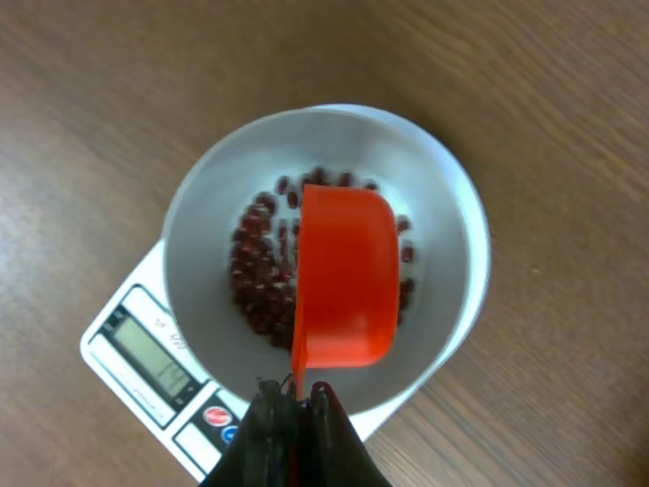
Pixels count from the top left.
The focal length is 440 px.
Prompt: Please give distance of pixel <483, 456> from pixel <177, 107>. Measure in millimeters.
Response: 267 mm

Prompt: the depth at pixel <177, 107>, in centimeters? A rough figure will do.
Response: 26 cm

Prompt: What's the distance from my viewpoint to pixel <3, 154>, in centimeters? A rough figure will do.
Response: 28 cm

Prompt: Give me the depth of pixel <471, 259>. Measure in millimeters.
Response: 165 mm

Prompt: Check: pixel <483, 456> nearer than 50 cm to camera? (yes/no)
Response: yes

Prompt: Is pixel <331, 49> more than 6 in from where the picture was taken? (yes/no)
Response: yes

